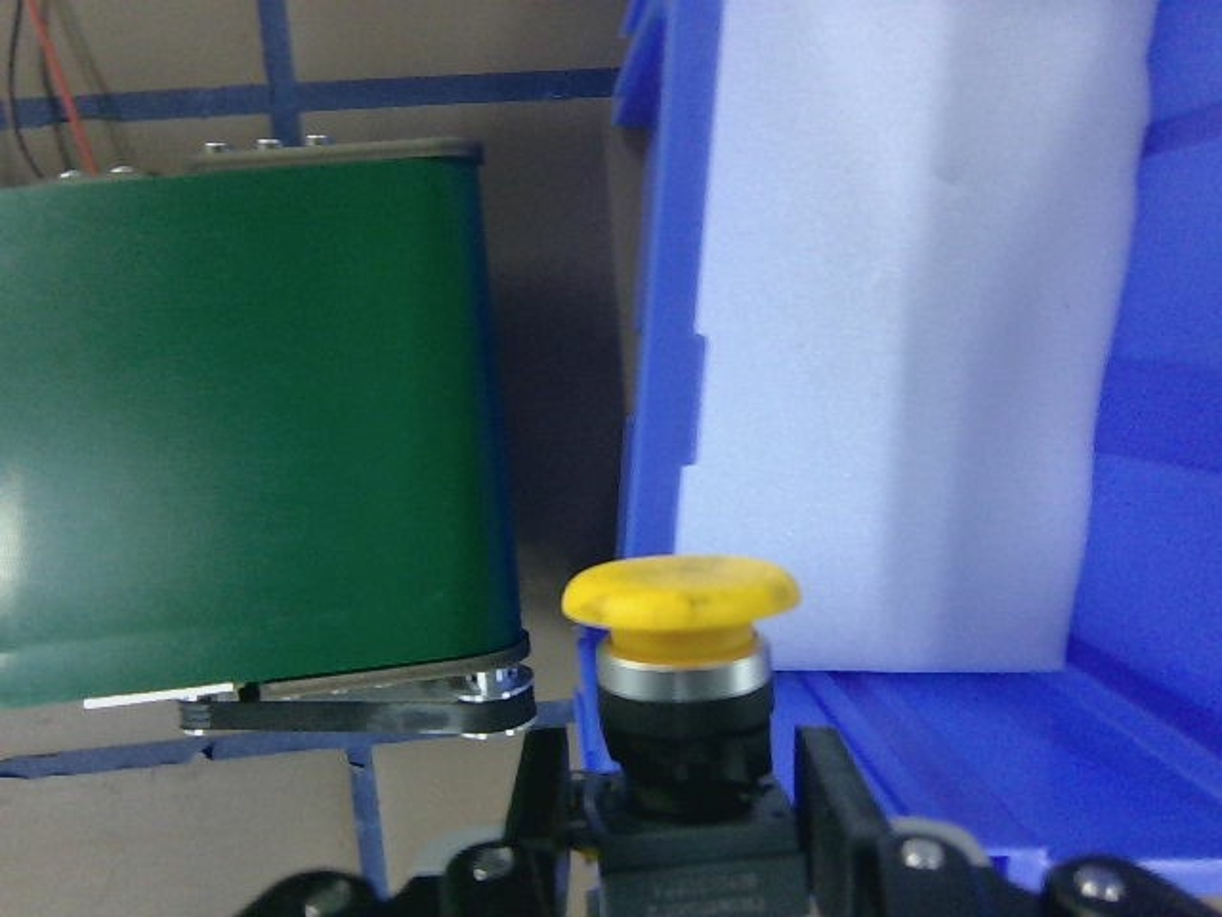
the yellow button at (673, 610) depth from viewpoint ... 0.147 metres
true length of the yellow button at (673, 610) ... 0.037 metres
